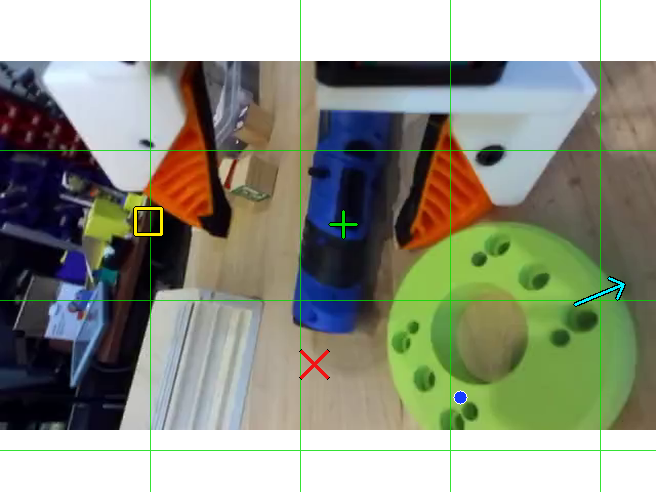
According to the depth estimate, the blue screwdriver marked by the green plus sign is 19.4 cm from the camera.
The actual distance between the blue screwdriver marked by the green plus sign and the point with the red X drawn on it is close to 9.4 cm.
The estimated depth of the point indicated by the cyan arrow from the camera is 12.6 cm.
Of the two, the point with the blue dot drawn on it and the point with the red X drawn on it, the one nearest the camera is the point with the blue dot drawn on it.
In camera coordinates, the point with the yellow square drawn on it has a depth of 123.3 cm.
